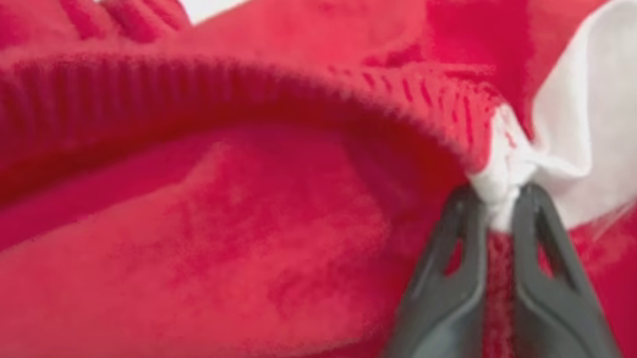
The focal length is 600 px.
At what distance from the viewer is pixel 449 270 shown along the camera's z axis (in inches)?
3.38

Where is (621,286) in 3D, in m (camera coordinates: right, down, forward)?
(0.048, 0.018, 0.089)

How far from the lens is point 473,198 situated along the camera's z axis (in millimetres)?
94

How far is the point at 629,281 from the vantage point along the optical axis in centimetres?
8.7

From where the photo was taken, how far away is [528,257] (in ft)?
0.263

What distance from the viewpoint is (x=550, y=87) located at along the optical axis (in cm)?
9.7

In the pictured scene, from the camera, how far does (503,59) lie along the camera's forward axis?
105mm

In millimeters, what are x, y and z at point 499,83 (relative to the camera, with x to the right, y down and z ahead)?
(32, -18, 105)

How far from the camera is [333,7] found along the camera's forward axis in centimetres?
11.8

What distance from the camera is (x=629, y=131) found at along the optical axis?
0.090 meters

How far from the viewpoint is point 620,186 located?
0.089 m

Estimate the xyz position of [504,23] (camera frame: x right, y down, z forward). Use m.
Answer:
(0.033, -0.029, 0.105)
